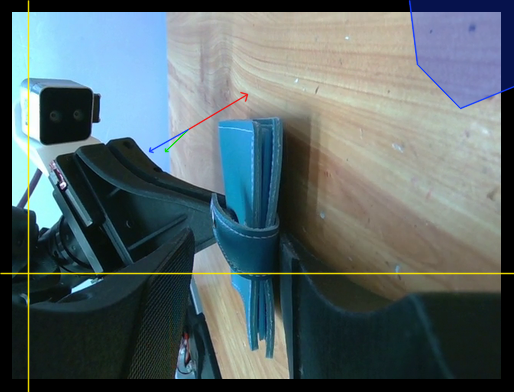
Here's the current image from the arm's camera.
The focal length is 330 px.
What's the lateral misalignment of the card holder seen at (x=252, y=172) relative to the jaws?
7mm to the right, more or less.
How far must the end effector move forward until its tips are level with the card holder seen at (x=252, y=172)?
That'd be 10mm.
